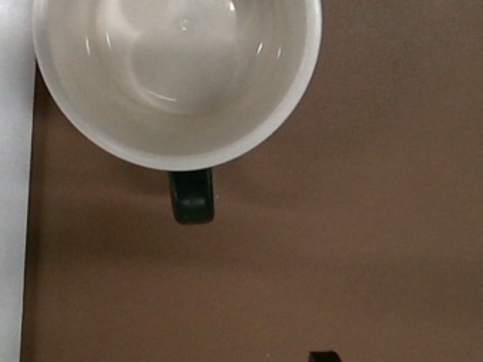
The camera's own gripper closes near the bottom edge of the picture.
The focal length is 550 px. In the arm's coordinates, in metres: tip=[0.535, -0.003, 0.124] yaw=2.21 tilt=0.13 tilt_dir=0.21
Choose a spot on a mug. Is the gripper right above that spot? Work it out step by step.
Mug: pixel (175, 9)
Where the gripper would land: (174, 218)
Offset right in the picture ~ 0.003 m
Offset up in the picture ~ 0.104 m
Picture right, in the arm's axes = (cos(yaw), sin(yaw)) = (cos(2.21), sin(2.21)) = (-0.597, 0.803)
Picture up, in the arm's axes = (-sin(yaw), cos(yaw)) = (-0.803, -0.597)
Move = offset right * picture right + offset up * picture up = 0.003 * (-0.597, 0.803) + 0.104 * (-0.803, -0.597) = (-0.085, -0.060) m
Goal = tip + move = (0.535, -0.003) + (-0.085, -0.060) = (0.450, -0.063) m
Distance to move = sqrt((-0.085)**2 + (-0.060)**2) = 0.104 m
Lined up (within 0.02 m)? 0.104 >= 0.02, so no
